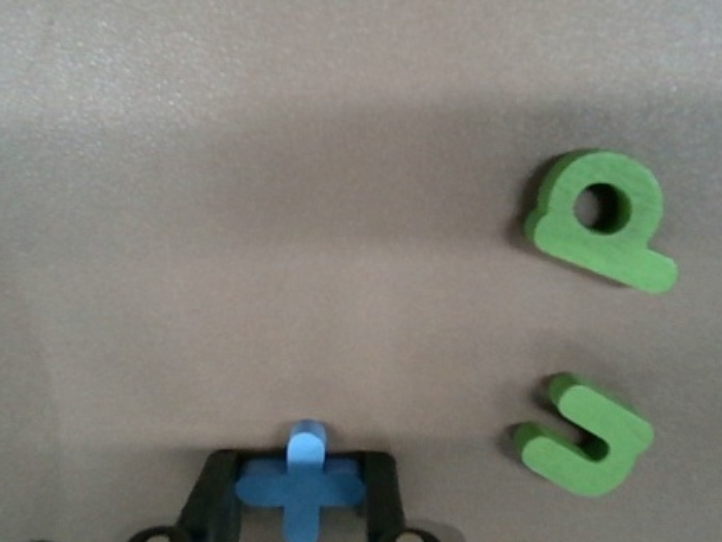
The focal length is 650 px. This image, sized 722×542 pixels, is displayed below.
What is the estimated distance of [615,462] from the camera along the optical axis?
14.8 cm

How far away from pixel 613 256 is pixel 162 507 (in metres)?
0.120

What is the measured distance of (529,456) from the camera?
14.8 cm

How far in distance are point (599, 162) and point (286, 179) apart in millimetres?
65

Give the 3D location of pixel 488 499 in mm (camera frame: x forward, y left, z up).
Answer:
(159, -31, -55)

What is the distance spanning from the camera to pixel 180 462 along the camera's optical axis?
15.5 cm

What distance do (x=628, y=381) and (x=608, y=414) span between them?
1.2cm

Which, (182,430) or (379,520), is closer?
(379,520)

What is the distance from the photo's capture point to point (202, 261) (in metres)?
0.145

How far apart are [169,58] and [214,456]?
0.092m

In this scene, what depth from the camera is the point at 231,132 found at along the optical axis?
0.454ft

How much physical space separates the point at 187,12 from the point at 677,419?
14.2 centimetres

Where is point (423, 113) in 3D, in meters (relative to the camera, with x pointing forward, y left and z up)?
(0.138, -0.013, 0.033)

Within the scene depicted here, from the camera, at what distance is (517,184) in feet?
0.465

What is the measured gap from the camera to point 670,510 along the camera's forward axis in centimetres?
16.0

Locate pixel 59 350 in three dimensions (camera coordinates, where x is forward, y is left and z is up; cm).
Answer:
(14.9, 7.0, -1.9)

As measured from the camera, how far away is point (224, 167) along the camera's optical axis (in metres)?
0.140

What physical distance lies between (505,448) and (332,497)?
42mm

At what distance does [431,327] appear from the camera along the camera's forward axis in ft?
0.488

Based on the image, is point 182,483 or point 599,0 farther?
point 182,483

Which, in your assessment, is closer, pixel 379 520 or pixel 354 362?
pixel 379 520
